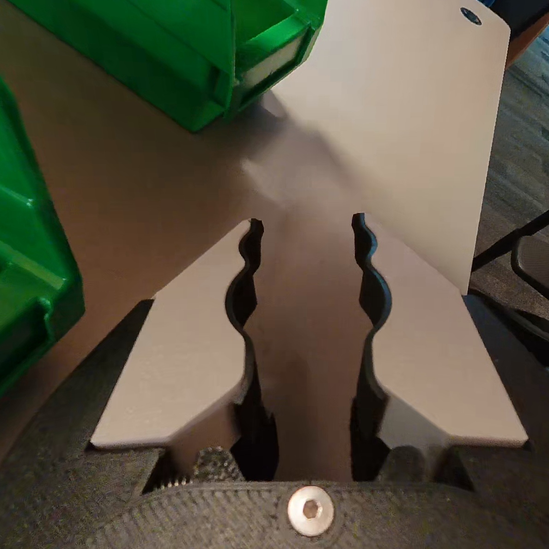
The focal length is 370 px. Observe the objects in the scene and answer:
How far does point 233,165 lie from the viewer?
0.688 ft

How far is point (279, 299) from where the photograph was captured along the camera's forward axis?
0.182 meters

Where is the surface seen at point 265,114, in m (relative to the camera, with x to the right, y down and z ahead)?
(-0.004, -0.103, 0.237)

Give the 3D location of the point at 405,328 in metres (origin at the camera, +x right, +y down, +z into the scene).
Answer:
(0.030, 0.012, 0.082)

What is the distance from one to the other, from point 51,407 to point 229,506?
0.041 meters

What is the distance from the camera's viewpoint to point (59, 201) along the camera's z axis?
0.169 m

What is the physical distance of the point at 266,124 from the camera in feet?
0.766

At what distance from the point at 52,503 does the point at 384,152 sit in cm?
26.3

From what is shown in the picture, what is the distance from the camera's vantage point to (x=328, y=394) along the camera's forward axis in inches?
6.60

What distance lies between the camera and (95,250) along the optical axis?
16.4 cm

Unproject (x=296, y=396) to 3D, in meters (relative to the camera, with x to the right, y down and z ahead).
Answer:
(0.011, 0.052, 0.163)

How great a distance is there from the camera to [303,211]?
8.33 inches

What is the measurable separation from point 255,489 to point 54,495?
0.101ft

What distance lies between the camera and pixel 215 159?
208 mm

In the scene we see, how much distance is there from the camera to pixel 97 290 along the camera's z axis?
0.517 feet
